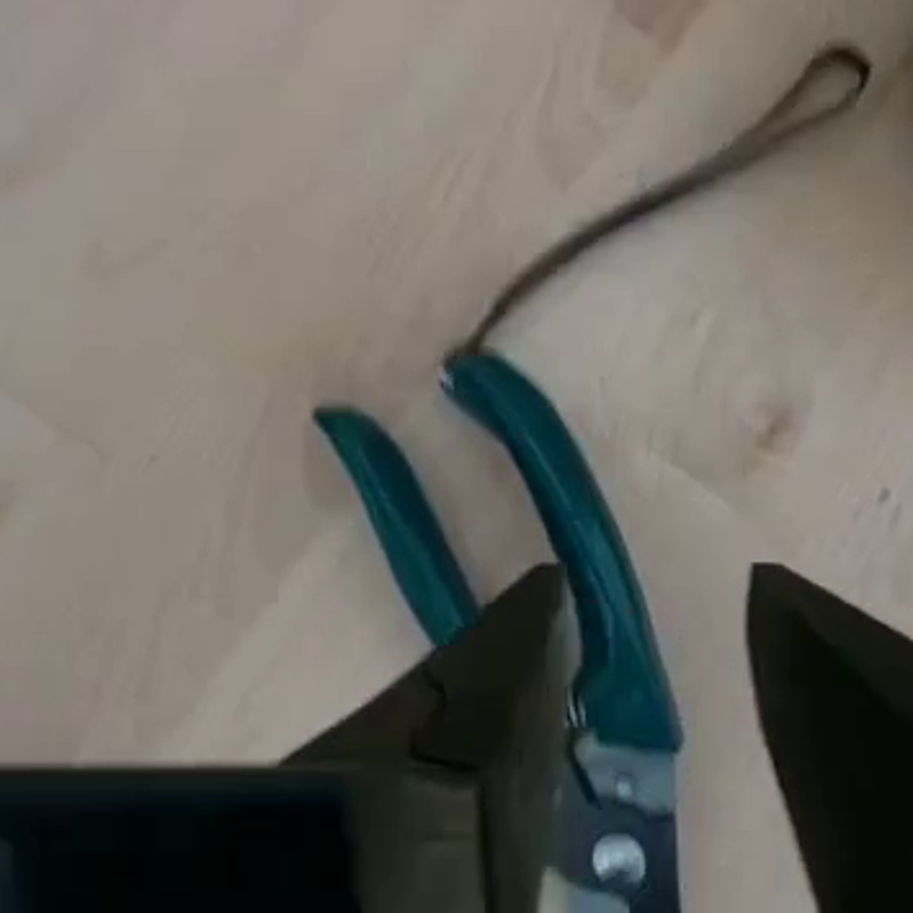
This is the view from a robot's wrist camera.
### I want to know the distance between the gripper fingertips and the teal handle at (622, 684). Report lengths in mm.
78 mm.

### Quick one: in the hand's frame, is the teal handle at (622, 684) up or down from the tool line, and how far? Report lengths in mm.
55 mm down.

